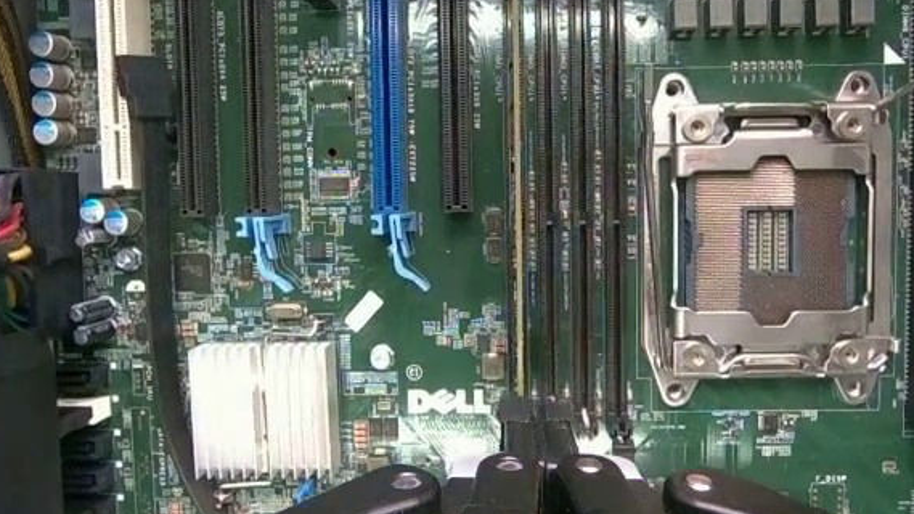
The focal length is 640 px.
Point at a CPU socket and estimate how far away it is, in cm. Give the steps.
Pixel: (770, 196)
Endpoints: (766, 105), (770, 376)
Apparent size = √((770 − 766)² + (376 − 105)²) = 271 px
Actual size ≈ 8.3 cm
Depth = focal length × actual size / apparent size = 640 × 8.3 / 271 = 19.6 cm
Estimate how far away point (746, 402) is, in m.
0.199
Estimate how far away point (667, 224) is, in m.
0.195
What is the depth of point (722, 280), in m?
0.194
